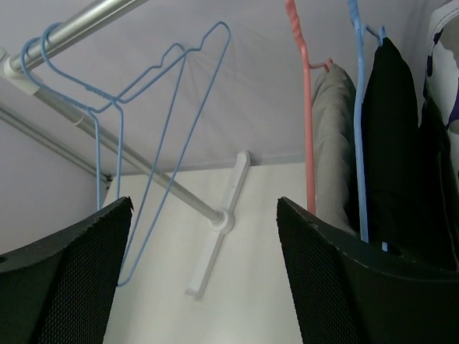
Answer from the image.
Prompt: Could the gripper sweep through the whole left half of the photo and hit the rail at (100, 12)?
1: no
2: yes
Response: 2

Prompt: If the photo were flipped vertically, which side would the rail at (100, 12) be on, right or left?
1: right
2: left
Response: 2

